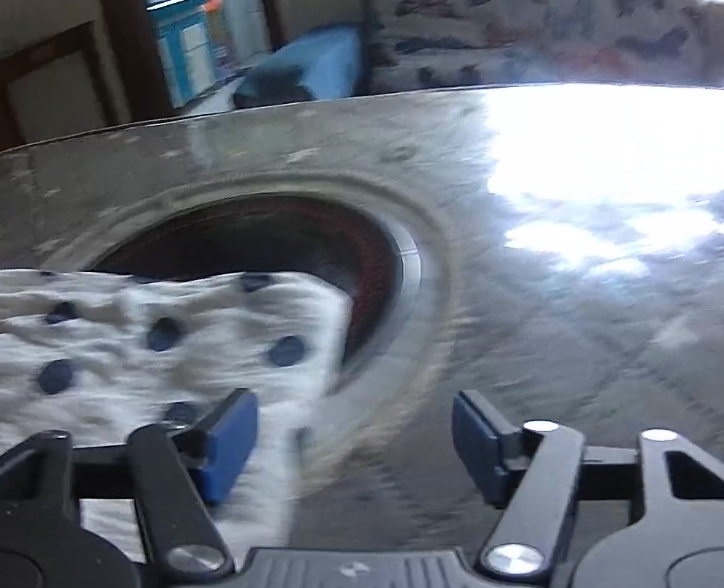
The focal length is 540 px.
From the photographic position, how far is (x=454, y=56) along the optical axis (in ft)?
5.065

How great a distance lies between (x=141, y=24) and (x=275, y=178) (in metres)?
2.339

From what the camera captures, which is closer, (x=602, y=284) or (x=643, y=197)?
(x=602, y=284)

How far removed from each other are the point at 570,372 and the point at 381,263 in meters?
0.128

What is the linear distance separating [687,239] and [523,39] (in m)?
1.512

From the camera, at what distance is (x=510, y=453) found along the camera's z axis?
94 mm

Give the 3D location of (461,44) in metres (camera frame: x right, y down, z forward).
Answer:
(0.315, -0.780, 1.566)

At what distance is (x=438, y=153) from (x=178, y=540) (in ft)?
1.269

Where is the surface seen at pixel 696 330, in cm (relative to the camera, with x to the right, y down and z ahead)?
(15.3, 1.8, 21.5)

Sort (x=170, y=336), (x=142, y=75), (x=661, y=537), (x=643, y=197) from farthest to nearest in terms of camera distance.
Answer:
(x=142, y=75)
(x=643, y=197)
(x=170, y=336)
(x=661, y=537)

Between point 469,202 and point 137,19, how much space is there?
246.0cm

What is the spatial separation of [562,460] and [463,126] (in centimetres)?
41.4

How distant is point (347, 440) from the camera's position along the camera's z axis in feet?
0.671

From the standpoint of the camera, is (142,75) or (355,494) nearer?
(355,494)

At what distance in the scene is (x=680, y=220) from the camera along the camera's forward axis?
28.9 cm

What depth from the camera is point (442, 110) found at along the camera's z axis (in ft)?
1.618

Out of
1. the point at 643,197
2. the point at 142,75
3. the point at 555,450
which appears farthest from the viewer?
the point at 142,75

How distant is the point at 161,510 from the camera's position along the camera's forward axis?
0.068m

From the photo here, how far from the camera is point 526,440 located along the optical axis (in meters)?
0.095

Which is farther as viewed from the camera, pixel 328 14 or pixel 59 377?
pixel 328 14

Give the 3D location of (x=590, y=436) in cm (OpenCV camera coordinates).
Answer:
(8.5, 5.3, 18.5)

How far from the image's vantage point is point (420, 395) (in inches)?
8.59

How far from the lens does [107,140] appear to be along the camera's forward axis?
0.609 metres
